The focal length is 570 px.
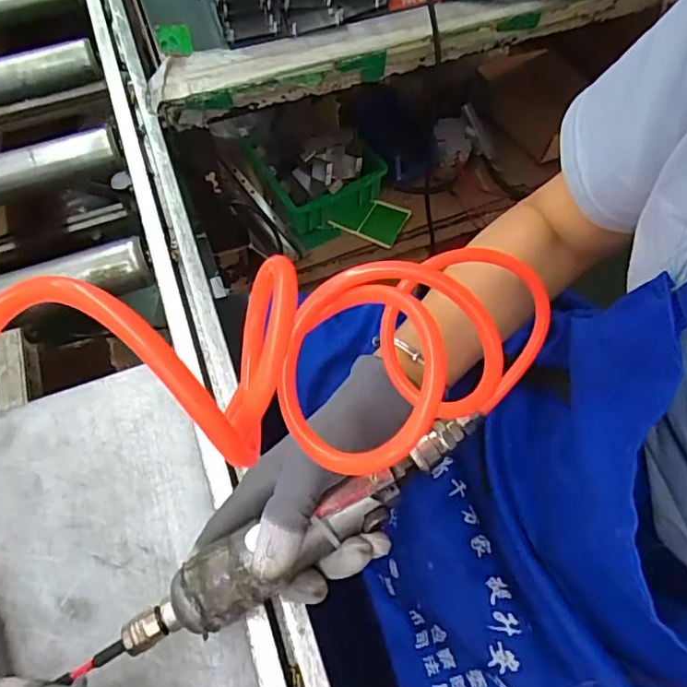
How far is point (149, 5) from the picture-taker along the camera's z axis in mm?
605

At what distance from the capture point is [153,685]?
0.367 meters

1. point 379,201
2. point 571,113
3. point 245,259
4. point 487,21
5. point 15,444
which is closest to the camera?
point 571,113

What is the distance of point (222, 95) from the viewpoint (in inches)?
21.60

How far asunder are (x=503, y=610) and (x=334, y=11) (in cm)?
57.8

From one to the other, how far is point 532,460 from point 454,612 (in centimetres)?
12.5

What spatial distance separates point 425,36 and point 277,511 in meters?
0.512

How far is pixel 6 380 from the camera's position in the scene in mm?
686

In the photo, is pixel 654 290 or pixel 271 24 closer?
pixel 654 290

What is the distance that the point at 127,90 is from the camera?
1.873 feet

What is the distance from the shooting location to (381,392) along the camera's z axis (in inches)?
14.21

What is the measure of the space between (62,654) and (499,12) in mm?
695

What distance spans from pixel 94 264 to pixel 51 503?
20.5cm

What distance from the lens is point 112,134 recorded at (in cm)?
56.0

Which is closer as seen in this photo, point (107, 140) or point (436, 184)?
point (107, 140)

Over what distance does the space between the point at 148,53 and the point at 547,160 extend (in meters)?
0.660

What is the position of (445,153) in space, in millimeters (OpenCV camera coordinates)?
(179, -334, 969)

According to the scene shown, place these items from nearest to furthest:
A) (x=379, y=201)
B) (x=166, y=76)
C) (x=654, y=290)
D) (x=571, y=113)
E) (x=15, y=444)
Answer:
(x=654, y=290) → (x=571, y=113) → (x=15, y=444) → (x=166, y=76) → (x=379, y=201)

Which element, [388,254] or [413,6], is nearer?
[413,6]

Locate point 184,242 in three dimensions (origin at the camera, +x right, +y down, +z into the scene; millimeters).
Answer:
(-141, -90, 493)

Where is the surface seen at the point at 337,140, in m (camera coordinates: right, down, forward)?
(-0.009, -0.324, 0.875)

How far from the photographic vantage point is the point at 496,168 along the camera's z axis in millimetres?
969

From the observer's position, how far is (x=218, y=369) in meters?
0.447
